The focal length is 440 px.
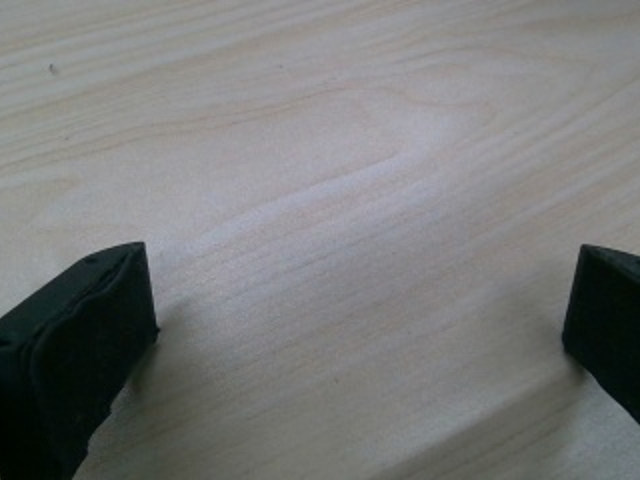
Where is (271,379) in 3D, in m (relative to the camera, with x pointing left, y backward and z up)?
(0.011, -0.095, -0.031)

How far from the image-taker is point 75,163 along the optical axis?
0.394 ft

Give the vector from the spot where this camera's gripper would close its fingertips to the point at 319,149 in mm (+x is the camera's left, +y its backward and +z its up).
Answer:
(10, -7, 33)

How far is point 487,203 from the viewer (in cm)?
11.3

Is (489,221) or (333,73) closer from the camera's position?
(489,221)

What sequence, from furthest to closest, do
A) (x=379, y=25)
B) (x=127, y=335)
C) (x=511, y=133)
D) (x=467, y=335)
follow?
(x=379, y=25)
(x=511, y=133)
(x=467, y=335)
(x=127, y=335)

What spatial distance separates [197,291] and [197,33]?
0.089m

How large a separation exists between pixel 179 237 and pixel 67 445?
0.187 feet

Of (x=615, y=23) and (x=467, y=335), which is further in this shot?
(x=615, y=23)

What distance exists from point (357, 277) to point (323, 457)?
0.040 metres

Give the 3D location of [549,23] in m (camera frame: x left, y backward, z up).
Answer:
(-0.076, -0.143, 0.072)

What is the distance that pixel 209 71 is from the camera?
13.4 centimetres

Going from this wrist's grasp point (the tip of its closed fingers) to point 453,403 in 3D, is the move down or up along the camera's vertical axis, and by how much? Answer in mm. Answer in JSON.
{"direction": "down", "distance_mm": 27}

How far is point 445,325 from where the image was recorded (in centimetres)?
10.0

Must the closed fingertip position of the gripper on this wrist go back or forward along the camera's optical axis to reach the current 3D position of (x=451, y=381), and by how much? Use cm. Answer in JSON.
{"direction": "back", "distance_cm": 1.9}

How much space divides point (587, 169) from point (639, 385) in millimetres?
67

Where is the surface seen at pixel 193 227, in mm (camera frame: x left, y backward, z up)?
(32, -111, 3)

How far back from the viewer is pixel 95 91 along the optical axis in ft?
0.431

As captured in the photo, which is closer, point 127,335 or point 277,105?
point 127,335

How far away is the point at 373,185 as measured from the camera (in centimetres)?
11.6

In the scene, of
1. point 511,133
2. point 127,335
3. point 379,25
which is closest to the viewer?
point 127,335

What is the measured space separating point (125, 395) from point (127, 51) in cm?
10.6

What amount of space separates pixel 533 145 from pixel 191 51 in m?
0.108

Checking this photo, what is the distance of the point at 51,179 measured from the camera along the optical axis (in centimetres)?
11.8

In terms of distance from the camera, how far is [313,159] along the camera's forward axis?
12.0cm

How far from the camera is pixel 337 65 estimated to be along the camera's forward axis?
135 mm

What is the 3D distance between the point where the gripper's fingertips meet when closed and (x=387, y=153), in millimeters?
34
